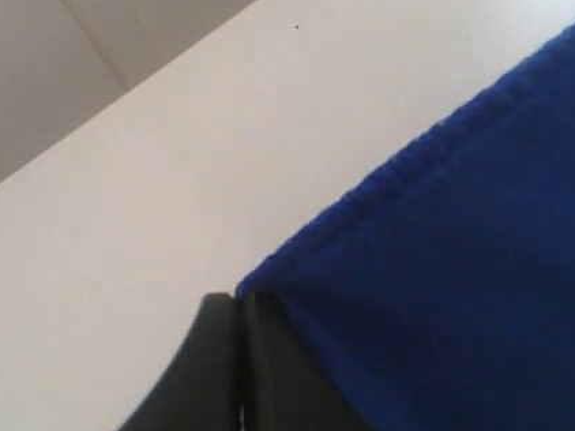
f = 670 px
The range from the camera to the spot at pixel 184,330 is 31.0cm.
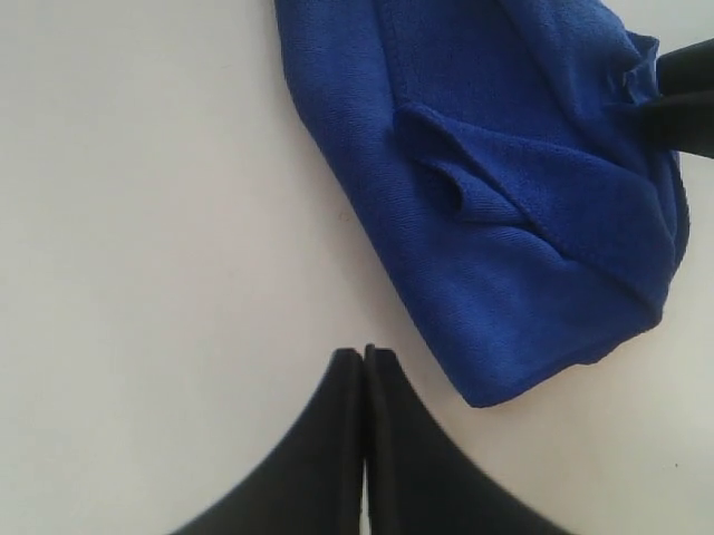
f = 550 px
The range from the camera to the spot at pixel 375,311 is 25.4cm.
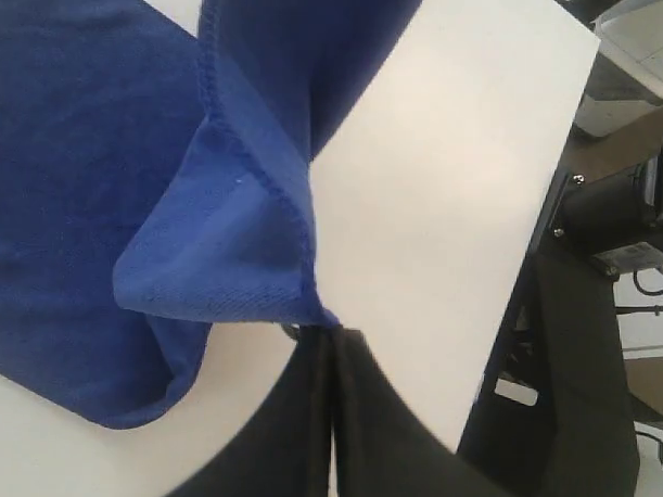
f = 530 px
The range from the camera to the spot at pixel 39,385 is 35.2cm.
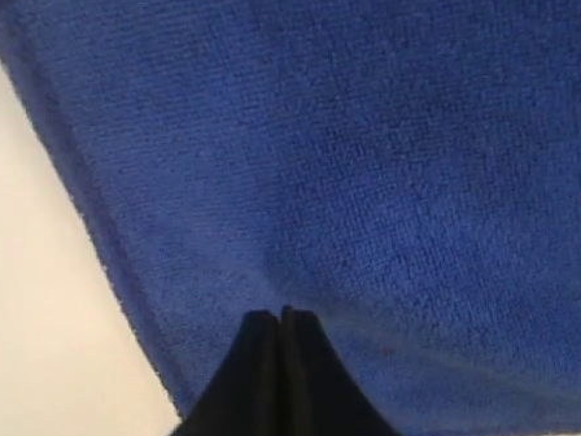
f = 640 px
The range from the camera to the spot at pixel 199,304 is 14.3cm.
